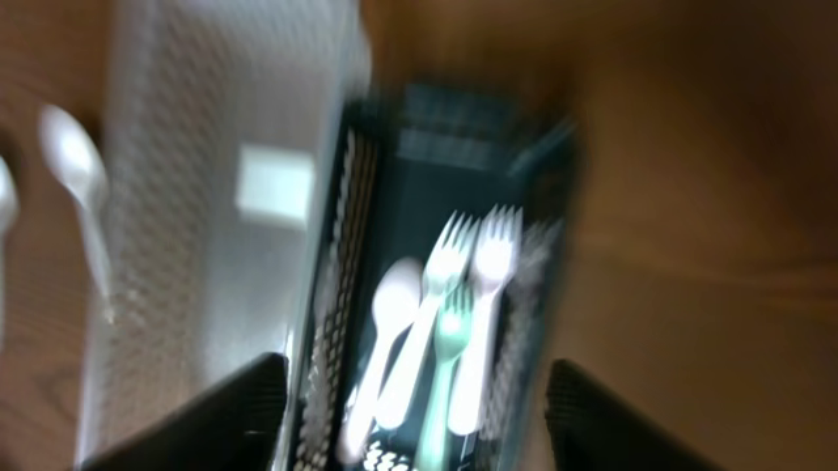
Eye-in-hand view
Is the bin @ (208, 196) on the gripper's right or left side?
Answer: left
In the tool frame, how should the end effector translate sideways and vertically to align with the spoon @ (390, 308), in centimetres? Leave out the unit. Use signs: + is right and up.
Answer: [-1.8, -9.9]
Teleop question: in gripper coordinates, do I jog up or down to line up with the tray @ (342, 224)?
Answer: down
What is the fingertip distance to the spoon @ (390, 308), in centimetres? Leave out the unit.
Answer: 20.3
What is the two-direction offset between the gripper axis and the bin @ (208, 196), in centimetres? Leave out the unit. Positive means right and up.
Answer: [-15.8, -3.6]
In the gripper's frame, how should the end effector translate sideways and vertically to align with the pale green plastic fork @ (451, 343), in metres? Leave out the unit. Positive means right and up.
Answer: [+0.024, -0.119]
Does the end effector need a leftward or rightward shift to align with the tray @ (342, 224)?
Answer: left
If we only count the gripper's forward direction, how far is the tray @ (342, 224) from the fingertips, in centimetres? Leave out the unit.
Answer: 15.4
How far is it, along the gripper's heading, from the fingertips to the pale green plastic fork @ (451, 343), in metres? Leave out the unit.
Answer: 0.163
